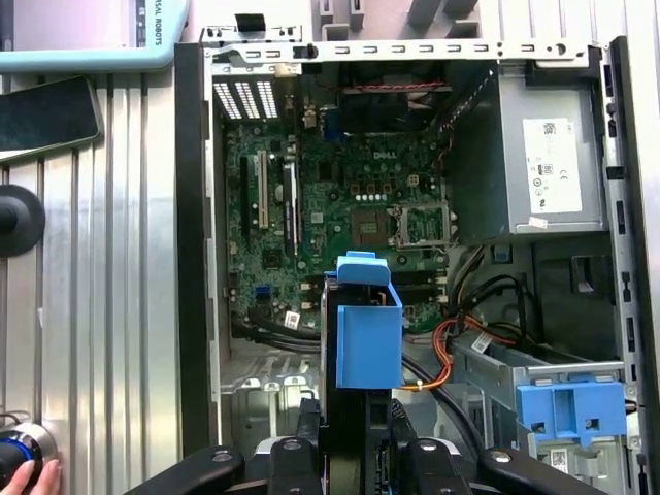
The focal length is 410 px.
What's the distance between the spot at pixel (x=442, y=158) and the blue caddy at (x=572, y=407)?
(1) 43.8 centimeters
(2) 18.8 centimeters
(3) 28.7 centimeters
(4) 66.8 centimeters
3
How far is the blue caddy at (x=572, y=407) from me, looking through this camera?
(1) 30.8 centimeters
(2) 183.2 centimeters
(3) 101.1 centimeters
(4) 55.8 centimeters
1
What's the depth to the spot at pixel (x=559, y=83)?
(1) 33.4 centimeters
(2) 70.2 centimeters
1
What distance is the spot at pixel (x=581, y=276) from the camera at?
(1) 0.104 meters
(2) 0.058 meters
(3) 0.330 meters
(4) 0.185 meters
3
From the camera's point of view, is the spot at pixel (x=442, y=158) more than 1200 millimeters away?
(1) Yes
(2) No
2
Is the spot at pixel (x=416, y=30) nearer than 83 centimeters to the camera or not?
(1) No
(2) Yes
2
